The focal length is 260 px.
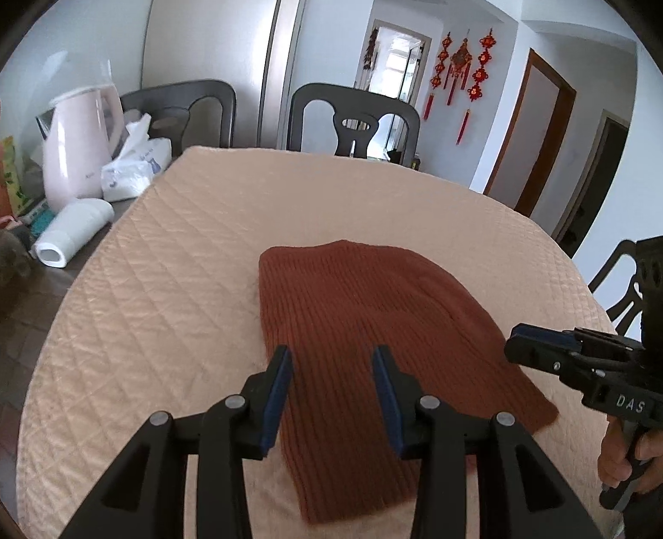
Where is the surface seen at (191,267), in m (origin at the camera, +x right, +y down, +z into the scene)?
(-0.132, -0.003, 0.224)

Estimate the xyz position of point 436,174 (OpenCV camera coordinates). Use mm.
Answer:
(1159, -1065, 2630)

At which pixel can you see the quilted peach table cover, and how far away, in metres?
(185, 255), 0.235 metres

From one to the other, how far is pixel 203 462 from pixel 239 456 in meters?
0.012

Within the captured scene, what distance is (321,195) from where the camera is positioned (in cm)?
38.1

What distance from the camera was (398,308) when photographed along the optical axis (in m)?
0.180

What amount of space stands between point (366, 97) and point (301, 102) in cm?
19.0

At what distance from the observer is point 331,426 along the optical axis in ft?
0.356

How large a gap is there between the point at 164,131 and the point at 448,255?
73.1cm

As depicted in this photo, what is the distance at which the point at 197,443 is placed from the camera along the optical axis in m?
0.061

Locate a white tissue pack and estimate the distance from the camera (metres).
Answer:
(134, 161), 0.295 metres

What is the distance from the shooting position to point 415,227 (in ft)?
1.187

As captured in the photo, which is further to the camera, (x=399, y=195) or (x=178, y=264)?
(x=399, y=195)

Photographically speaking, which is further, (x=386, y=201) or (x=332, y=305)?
(x=386, y=201)

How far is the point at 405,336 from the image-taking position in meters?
0.160

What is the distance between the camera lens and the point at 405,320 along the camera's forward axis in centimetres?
17.1

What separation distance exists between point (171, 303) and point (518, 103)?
8.736 ft

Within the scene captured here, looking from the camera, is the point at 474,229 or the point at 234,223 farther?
the point at 474,229

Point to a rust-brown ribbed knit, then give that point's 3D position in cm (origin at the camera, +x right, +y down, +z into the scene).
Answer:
[369, 331], at (2.3, 3.8, 15.7)

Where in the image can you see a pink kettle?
[79,148]

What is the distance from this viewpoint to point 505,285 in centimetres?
30.4
